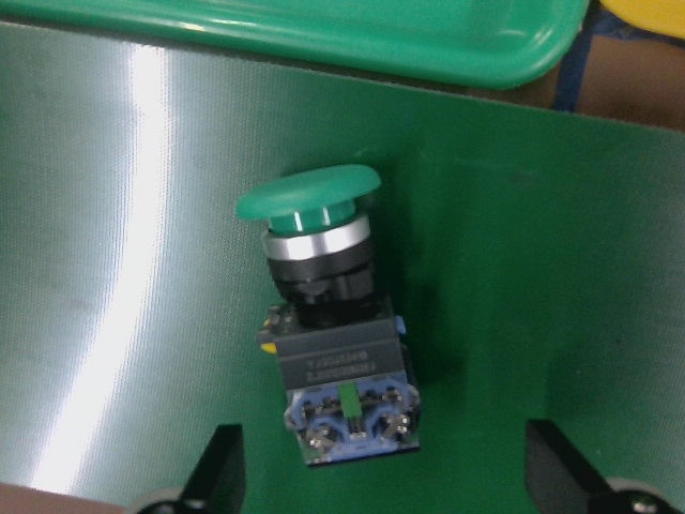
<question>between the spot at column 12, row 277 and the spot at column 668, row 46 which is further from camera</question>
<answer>the spot at column 668, row 46</answer>
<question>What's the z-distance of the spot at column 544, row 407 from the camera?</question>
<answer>6.2 inches</answer>
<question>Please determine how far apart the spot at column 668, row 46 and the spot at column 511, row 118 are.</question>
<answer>4.3 inches</answer>
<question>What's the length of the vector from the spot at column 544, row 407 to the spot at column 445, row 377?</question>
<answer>1.3 inches</answer>
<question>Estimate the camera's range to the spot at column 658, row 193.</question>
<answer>5.7 inches</answer>
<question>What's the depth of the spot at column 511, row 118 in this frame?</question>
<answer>5.6 inches</answer>
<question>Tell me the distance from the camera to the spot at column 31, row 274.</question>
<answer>6.3 inches</answer>
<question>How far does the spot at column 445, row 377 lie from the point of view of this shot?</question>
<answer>6.2 inches</answer>
